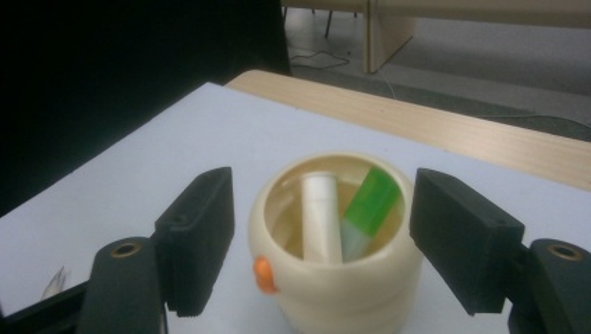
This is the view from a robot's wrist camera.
Query: Of the two, the white tube at column 321, row 215 and the spot at column 378, row 292, which is closest to the camera? Format: JSON
Result: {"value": "spot at column 378, row 292"}
Query: Of the two, the spot at column 484, row 24 and the spot at column 314, row 14, which is closest to the camera? Format: JSON
Result: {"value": "spot at column 484, row 24"}
Query: Of the two, the spot at column 257, row 106 and the spot at column 275, row 59, which is closest to the camera? Format: JSON
Result: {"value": "spot at column 257, row 106"}
Query: How far is the spot at column 55, row 199 from where the picture was taken (inches)? Roughly is fine. Format: JSON
Result: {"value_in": 14}
Query: What's the distance from my viewpoint to the spot at column 523, row 146 (inches)? Roughly is fine. Format: JSON
Result: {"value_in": 13}
